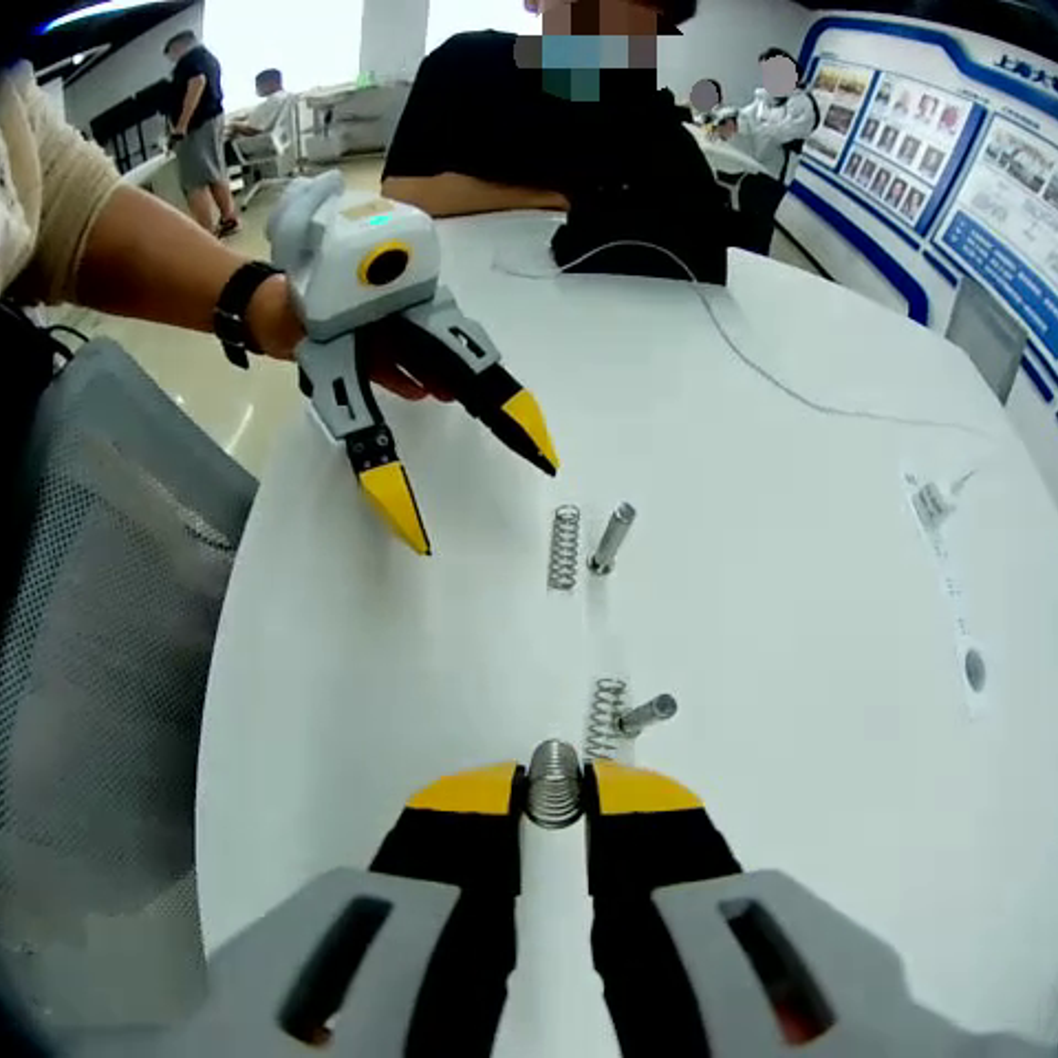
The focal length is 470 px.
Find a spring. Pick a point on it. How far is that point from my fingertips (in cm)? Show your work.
Where the fingertips would meet: pixel (569, 757), depth ≈ 12.5 cm
Spring: pixel (563, 560), depth ≈ 28.1 cm
Ahead = object depth - fingertip depth = 28.1 - 12.5 = 15.6 cm
Right of the fingertips ≈ 0.0 cm
Down from the fingertips ≈ -5.2 cm
Straight-line distance = sqrt(ahead^2 + right^2 + down^2) = sqrt(15.6^2 + 0.0^2 + (-5.2)^2) = 16.4 cm
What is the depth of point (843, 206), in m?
2.105
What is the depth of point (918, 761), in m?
0.241
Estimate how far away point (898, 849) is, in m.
0.206
